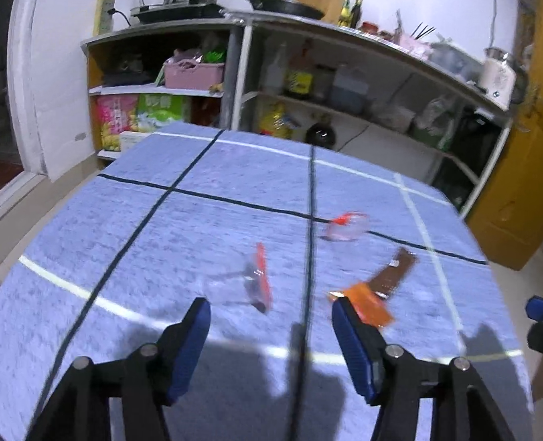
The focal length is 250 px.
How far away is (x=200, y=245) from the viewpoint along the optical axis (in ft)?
0.69

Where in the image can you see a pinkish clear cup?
(344, 227)

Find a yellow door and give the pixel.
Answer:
(534, 162)

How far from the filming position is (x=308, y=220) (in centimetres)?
26.6

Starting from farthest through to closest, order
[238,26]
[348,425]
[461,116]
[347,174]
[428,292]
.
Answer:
[461,116], [238,26], [347,174], [428,292], [348,425]

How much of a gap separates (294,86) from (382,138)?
1.787 feet

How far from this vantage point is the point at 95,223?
0.20 m

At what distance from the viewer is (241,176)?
0.31 metres

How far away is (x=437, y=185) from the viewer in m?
1.11

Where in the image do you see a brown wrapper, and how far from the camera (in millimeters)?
(394, 273), 220 millimeters

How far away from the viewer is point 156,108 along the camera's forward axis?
2.853ft

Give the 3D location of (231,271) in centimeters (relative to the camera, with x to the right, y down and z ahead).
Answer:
(-3.2, 4.1, 19.4)

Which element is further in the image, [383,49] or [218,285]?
[383,49]

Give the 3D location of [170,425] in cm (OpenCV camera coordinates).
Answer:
(-5.8, 11.6, 9.5)

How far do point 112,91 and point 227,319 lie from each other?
110.7 centimetres

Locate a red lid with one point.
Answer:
(262, 277)

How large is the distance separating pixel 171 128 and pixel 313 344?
41.9 centimetres

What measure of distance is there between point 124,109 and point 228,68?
0.55 metres

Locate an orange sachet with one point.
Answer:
[368,307]

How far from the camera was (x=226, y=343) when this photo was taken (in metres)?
0.15

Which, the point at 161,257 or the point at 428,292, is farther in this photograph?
the point at 428,292

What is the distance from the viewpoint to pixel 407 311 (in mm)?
189
